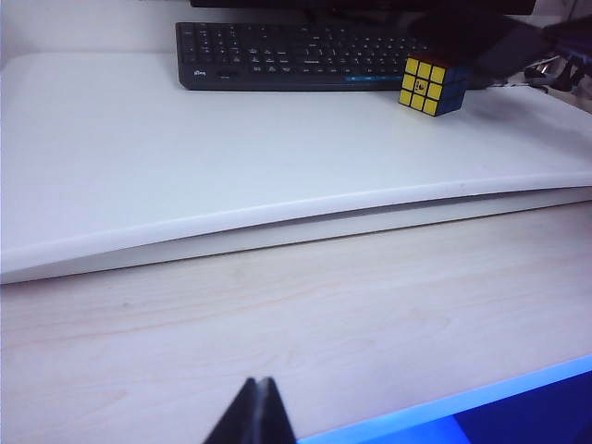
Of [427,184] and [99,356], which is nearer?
[99,356]

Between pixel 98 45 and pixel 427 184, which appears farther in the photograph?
pixel 98 45

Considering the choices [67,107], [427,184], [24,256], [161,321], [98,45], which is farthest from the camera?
[98,45]

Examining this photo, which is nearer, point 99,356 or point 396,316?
point 99,356

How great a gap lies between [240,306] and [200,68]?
329mm

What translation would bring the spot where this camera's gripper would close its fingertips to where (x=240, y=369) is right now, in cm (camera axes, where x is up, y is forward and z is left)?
(-5.6, 17.5, 3.2)

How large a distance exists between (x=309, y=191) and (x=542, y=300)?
21.3 centimetres

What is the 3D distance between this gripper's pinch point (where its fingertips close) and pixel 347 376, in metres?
0.192

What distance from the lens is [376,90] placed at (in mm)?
572

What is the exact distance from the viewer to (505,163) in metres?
0.426

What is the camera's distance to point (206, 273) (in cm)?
33.9

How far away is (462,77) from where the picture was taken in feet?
1.657

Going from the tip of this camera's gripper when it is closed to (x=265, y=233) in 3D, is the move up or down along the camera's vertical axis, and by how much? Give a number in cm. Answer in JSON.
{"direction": "up", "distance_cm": 2.9}

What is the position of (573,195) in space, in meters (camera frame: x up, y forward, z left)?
(0.030, 0.463, -0.296)

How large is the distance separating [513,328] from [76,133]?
0.411 meters

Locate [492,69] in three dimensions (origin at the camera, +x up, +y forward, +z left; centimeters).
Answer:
(16.3, 44.9, -20.1)

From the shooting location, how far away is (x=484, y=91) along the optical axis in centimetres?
61.5

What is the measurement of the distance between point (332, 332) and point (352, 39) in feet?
1.512

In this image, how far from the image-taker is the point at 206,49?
53.8 cm

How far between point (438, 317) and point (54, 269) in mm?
289

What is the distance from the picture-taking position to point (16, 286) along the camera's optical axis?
0.309 meters

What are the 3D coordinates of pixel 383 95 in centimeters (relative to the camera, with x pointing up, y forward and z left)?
(17.0, 56.0, -10.6)

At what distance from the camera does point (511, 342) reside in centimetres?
30.8

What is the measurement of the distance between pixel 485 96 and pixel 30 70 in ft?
1.950

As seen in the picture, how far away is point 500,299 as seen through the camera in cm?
34.5

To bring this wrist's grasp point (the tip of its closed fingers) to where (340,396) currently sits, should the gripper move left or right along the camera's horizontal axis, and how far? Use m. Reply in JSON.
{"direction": "right", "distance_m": 0.032}

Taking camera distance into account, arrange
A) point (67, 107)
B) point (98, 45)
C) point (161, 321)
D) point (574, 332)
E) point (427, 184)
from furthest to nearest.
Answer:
1. point (98, 45)
2. point (67, 107)
3. point (427, 184)
4. point (574, 332)
5. point (161, 321)
